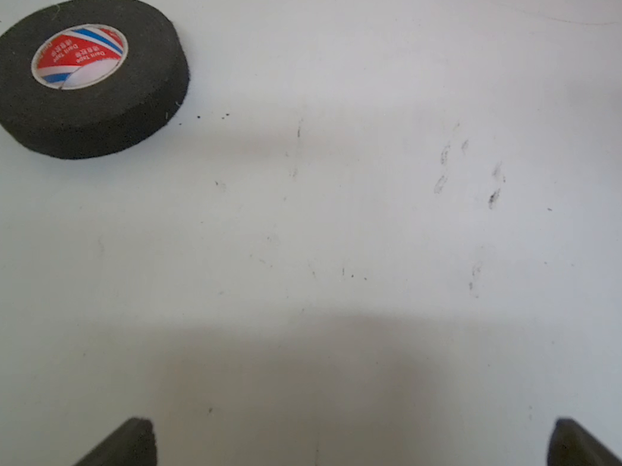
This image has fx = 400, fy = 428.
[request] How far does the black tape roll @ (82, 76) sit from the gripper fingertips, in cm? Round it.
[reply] 19 centimeters
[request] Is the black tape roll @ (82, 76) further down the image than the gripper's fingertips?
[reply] no
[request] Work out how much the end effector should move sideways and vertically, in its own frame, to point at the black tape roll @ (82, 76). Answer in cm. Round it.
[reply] left: 12 centimeters; up: 6 centimeters
